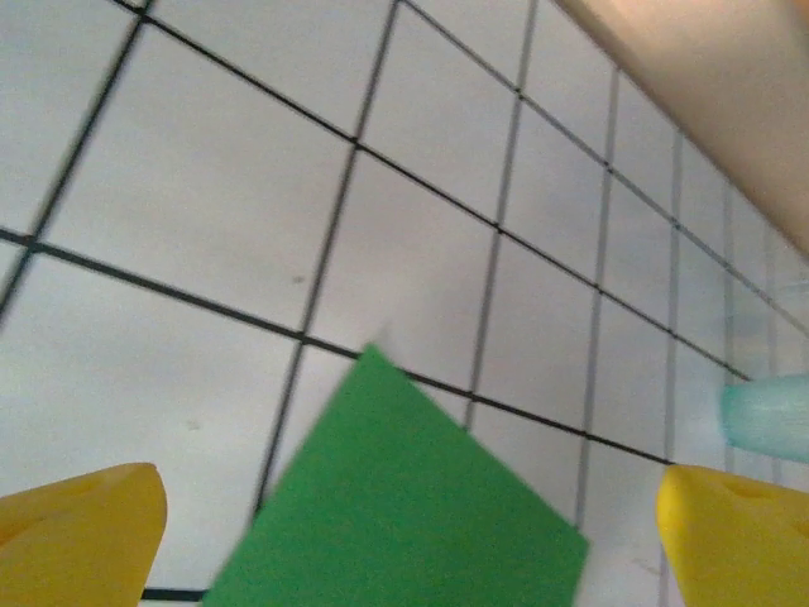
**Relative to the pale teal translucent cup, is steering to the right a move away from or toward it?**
toward

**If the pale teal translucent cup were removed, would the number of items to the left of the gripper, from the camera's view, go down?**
no

